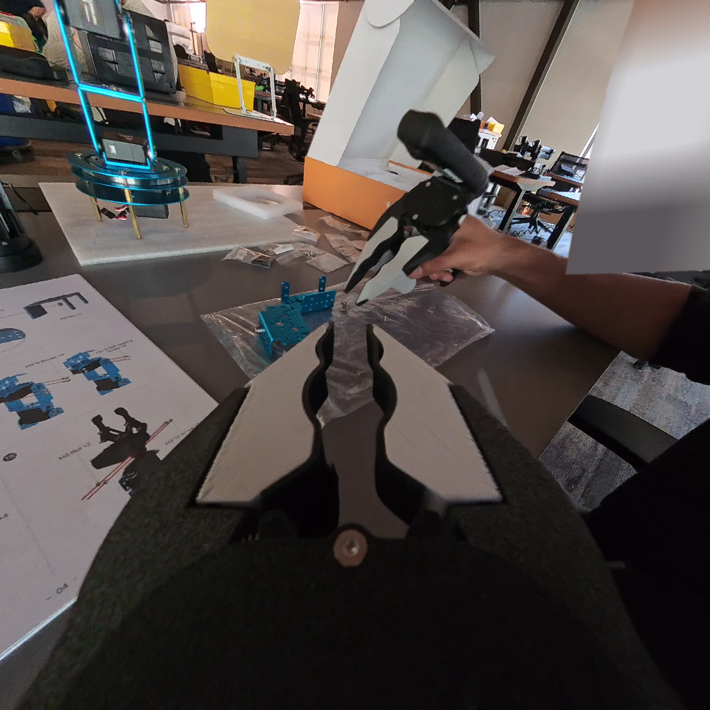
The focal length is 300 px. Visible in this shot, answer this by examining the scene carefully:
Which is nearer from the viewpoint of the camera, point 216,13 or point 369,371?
point 369,371

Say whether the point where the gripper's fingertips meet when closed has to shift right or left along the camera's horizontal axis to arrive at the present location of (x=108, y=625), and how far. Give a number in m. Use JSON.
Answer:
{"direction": "left", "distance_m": 0.038}

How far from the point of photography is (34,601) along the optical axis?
12.7 cm

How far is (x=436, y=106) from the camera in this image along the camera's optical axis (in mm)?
711

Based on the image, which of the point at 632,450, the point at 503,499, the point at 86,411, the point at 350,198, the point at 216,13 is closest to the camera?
the point at 503,499

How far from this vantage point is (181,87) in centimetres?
136.3

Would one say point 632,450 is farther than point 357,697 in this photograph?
Yes

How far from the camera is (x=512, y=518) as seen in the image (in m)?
0.060

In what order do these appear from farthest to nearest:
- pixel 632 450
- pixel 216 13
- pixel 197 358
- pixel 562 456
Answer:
pixel 562 456
pixel 216 13
pixel 632 450
pixel 197 358

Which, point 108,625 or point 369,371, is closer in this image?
point 108,625

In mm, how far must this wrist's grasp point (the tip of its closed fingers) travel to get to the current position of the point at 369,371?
132

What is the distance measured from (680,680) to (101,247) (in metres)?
0.579

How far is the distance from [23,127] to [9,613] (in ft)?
4.295

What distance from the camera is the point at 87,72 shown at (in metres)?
1.108

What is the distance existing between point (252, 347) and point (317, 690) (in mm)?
259

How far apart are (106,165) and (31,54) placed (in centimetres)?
98.4

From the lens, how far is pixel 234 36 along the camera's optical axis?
1.017 metres

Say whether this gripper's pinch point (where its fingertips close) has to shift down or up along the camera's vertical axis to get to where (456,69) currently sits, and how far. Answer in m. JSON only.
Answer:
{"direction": "up", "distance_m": 0.617}

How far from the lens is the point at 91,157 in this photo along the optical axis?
350 millimetres

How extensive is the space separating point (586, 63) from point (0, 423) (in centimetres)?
715.1

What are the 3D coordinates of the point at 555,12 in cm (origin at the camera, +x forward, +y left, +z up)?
(445.9, -300.3, 512.9)

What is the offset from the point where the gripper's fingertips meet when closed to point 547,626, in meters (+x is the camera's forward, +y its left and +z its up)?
(-0.110, -0.028, -0.054)

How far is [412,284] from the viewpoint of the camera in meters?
0.370

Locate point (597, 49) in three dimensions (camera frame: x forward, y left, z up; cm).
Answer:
(433.3, -352.6, 444.5)

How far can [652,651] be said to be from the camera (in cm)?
16.5

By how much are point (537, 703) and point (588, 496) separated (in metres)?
1.471

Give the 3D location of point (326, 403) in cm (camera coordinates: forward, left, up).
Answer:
(24.0, 2.3, -3.9)
